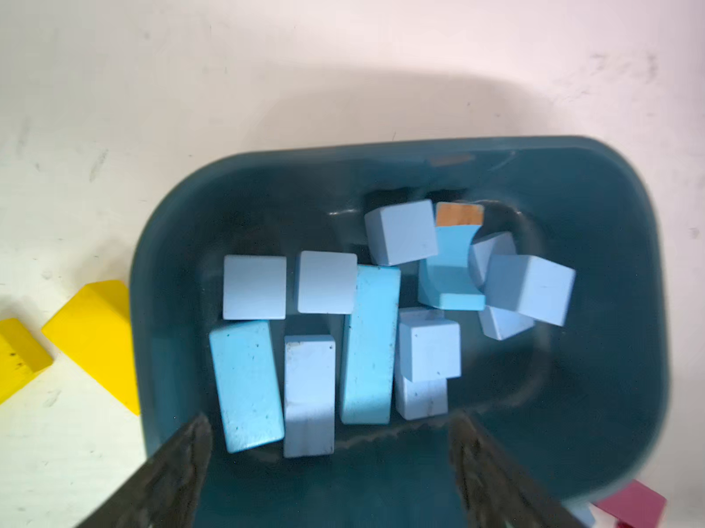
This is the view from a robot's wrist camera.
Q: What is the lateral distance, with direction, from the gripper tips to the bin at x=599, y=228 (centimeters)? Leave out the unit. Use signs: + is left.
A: -15.7
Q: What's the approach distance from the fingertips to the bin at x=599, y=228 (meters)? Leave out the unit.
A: 0.100
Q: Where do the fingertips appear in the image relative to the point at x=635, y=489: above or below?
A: above
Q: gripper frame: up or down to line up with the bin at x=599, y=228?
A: up
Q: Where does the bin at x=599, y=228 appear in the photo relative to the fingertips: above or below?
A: above
